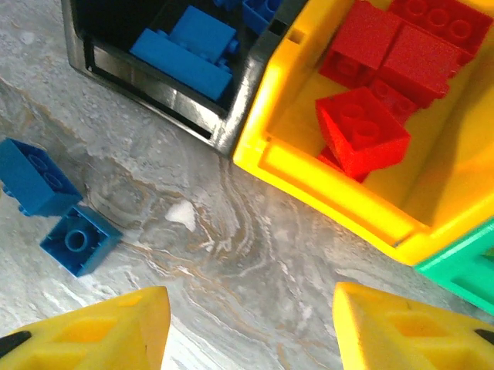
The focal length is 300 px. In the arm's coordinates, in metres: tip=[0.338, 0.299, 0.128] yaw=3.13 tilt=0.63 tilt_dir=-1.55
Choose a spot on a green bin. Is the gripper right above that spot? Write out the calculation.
Green bin: at (463, 265)
Where the gripper would land: (254, 269)
Offset right in the image ≈ 0.107 m
Offset up in the image ≈ 0.003 m
Image right, in the arm's axes = (cos(yaw), sin(yaw)) = (cos(3.13), sin(3.13)) = (-1.000, 0.012)
Image up, in the arm's axes = (-sin(yaw), cos(yaw)) = (-0.012, -1.000)
Move = offset right × image right + offset up × image up = 0.107 × (-1.000, 0.012) + 0.003 × (-0.012, -1.000) = (-0.107, -0.002) m
New position = tip + move = (0.338, 0.299) + (-0.107, -0.002) = (0.231, 0.297) m
Distance to move = √((-0.107)² + (-0.002)²) = 0.107 m
Lined up (within 0.02 m)? 0.107 ≥ 0.02, so no
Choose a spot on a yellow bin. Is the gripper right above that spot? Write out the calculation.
Yellow bin: at (324, 182)
Where the gripper would land: (254, 269)
Offset right in the image ≈ 0.039 m
Offset up in the image ≈ 0.048 m
Image right, in the arm's axes = (cos(yaw), sin(yaw)) = (cos(3.13), sin(3.13)) = (-1.000, 0.012)
Image up, in the arm's axes = (-sin(yaw), cos(yaw)) = (-0.012, -1.000)
Move = offset right × image right + offset up × image up = 0.039 × (-1.000, 0.012) + 0.048 × (-0.012, -1.000) = (-0.040, -0.048) m
New position = tip + move = (0.338, 0.299) + (-0.040, -0.048) = (0.298, 0.251) m
Distance to move = √((-0.040)² + (-0.048)²) = 0.062 m
Lined up (within 0.02 m)? 0.062 ≥ 0.02, so no
